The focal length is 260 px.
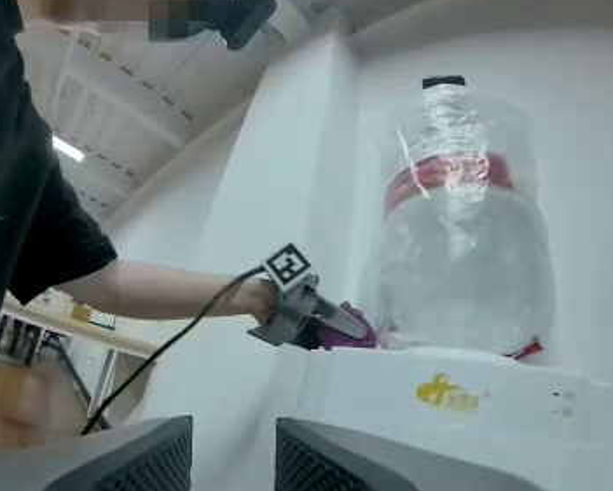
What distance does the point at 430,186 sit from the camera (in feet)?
1.150

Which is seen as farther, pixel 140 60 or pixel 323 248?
pixel 140 60

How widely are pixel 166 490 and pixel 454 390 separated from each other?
0.225m

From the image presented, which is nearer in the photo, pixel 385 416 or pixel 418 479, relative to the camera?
pixel 418 479

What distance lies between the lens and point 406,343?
309 mm

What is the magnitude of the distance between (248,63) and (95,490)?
8.159 feet

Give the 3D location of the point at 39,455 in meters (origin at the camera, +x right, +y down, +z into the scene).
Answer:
(-0.074, 0.059, 0.035)

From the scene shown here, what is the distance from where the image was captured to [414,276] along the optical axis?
31.9cm

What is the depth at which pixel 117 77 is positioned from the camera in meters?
1.922

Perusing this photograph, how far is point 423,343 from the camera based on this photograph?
0.966 feet

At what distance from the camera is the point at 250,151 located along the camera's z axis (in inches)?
43.81

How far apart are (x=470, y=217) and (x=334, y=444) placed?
0.305 metres

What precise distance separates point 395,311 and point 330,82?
3.286ft

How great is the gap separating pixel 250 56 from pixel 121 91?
124.6cm

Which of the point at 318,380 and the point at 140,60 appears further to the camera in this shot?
the point at 140,60

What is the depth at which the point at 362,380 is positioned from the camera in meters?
0.238

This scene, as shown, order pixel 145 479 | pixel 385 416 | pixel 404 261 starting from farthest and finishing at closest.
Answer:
pixel 404 261 > pixel 385 416 > pixel 145 479

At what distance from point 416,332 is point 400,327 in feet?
0.077

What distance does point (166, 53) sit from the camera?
1.835 m

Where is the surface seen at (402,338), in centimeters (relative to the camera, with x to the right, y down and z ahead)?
(12.2, 10.9, 31.5)

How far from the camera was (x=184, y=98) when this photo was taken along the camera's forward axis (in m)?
2.277

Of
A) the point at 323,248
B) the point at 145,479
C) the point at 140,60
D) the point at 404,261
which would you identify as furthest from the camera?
the point at 140,60

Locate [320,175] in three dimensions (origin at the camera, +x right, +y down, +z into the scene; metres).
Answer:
(0.044, -0.208, 0.806)
